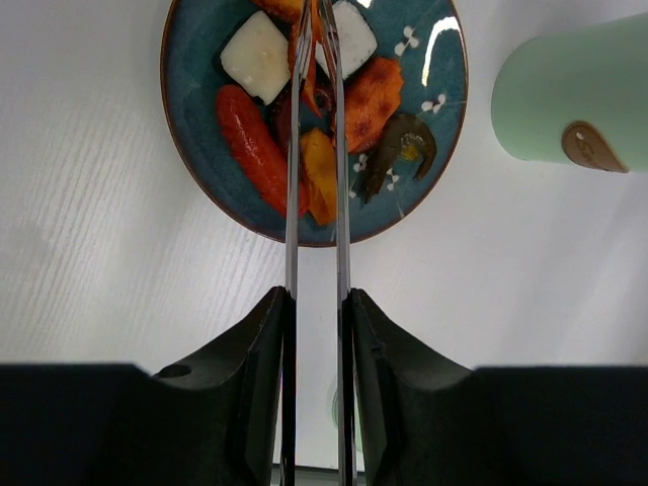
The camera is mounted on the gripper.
What's the depth to the round dark blue-teal plate @ x=208, y=142? Tell me briefly. Answer: Roughly 10.0 inches from the viewpoint.
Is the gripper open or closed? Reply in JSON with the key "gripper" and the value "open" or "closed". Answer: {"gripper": "open"}
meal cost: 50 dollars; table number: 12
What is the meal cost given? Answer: 50 dollars
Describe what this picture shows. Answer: A gripper with two long metal prongs reaches over a dark teal plate of assorted food on a white surface, with a pale green object at the upper right.
Say how far the round dark blue-teal plate @ x=208, y=142 is from the food @ x=254, y=142. Tell me briefly. Answer: Around 1.2 inches.
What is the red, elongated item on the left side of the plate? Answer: It looks like a sausage.
